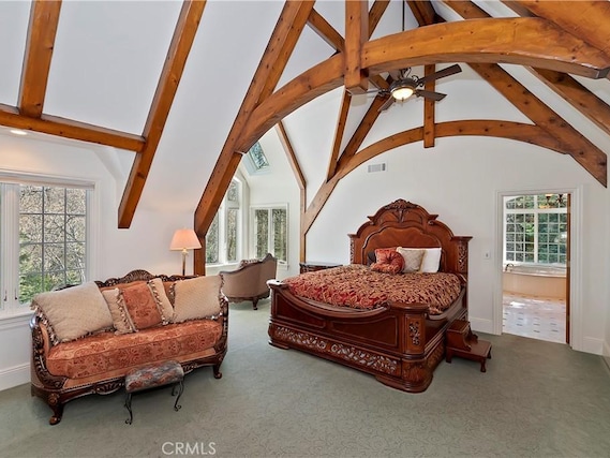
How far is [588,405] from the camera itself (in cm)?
276

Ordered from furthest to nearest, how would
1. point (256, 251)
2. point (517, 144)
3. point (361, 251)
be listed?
point (256, 251), point (361, 251), point (517, 144)

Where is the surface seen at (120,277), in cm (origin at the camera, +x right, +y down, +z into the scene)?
(-236, 62, 401)

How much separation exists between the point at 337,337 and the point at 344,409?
0.90 meters

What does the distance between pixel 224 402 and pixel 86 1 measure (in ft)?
11.5

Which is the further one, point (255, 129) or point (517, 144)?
point (517, 144)

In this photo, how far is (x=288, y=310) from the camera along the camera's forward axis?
402 centimetres

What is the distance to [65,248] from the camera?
3.63m

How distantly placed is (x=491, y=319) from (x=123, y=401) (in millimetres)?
4841

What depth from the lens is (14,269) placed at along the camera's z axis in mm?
3209

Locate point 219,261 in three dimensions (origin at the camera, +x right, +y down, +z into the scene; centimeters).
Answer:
(-210, 79, 771)

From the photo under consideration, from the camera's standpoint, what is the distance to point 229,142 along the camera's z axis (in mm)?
4274

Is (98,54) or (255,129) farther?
(255,129)

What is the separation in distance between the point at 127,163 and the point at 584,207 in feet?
19.0

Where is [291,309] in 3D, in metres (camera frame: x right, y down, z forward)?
(-0.18, 1.02, 4.00)

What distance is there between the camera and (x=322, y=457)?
214 cm

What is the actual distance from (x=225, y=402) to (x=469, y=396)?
2.18 m

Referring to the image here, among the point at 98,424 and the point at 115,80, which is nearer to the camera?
the point at 98,424

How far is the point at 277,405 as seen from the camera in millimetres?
2732

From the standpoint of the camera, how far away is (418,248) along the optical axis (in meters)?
5.34

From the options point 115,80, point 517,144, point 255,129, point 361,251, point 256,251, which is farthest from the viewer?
point 256,251

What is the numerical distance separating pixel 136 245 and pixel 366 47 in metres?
3.62

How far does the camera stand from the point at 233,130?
4.19m
